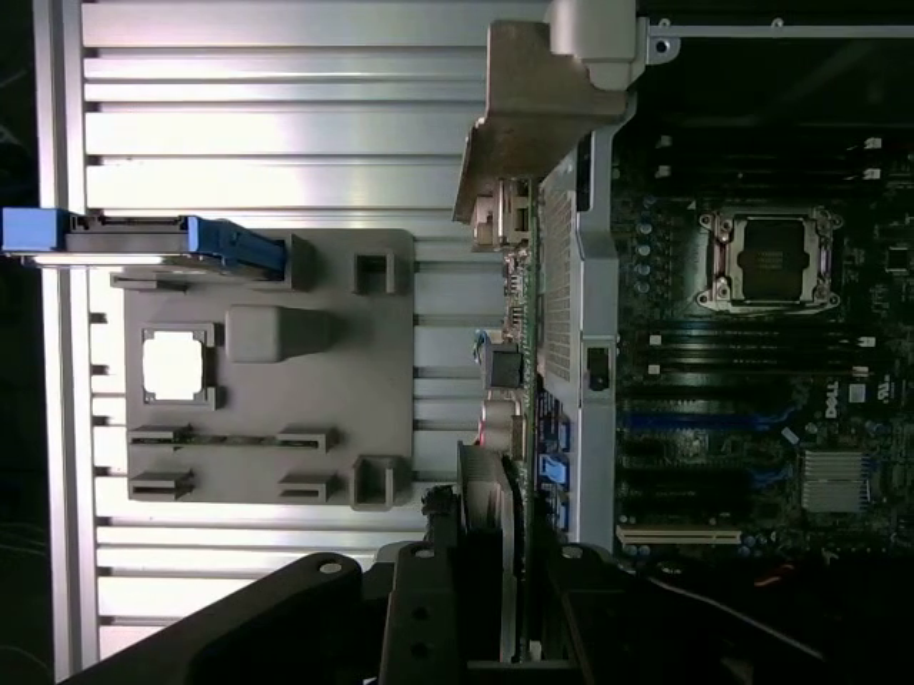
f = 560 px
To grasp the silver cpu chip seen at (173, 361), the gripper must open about 0.04 m.
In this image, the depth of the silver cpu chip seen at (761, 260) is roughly 0.40 m.
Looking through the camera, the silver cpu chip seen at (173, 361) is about 0.41 m away.
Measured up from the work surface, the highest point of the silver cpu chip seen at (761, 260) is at 0.02 m.
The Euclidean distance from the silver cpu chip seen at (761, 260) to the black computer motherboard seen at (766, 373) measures 0.08 m.
